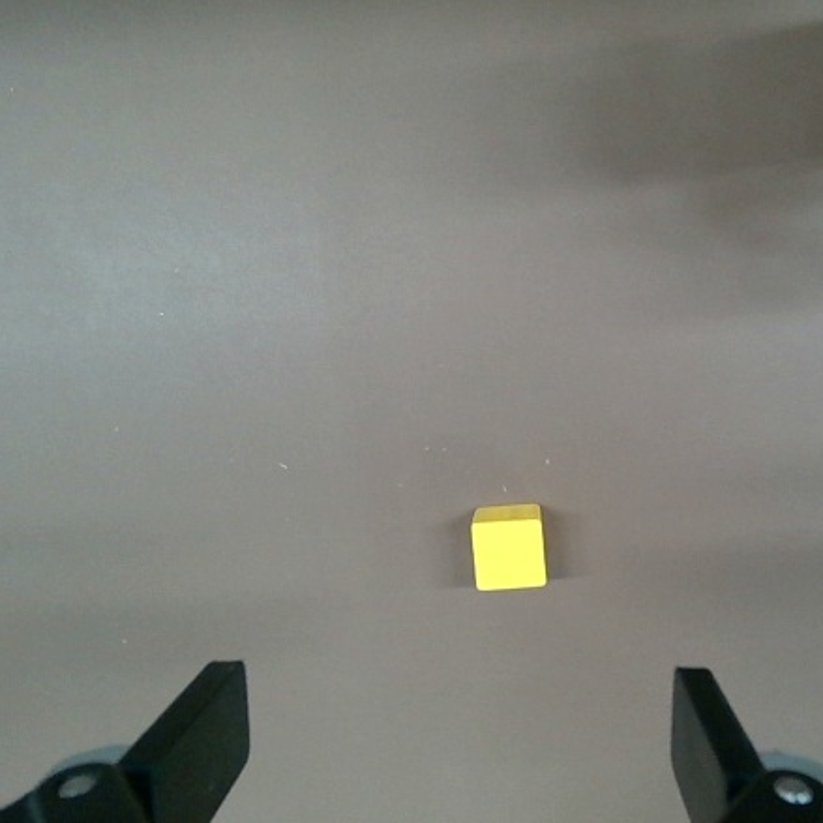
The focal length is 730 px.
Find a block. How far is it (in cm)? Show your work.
Position in the image: (510, 546)
Edge pixels: (471, 551), (544, 544)
Size in pixels = √((544 - 471)² + (551 - 544)²) = 73 px
Physical size ≈ 5.1 cm
Depth = focal length × physical size / size in pixels = 730 × 5.1 / 73 = 51.0 cm
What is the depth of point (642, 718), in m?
0.57
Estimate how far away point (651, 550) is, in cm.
55.2
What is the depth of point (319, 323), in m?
0.53
